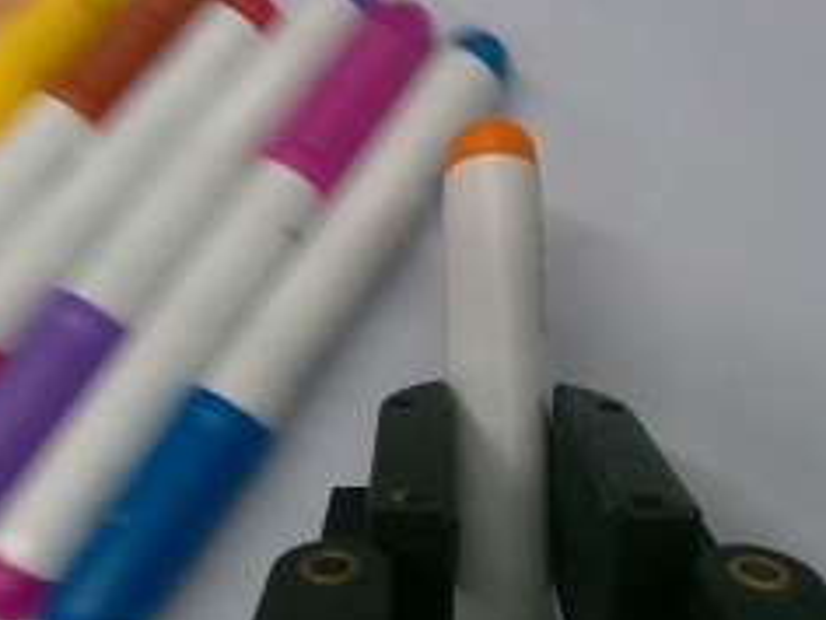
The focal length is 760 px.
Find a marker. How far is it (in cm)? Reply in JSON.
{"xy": [204, 450], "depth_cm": 12.7}
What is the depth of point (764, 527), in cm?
13.1
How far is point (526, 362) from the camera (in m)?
0.097
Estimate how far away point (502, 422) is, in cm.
9.4
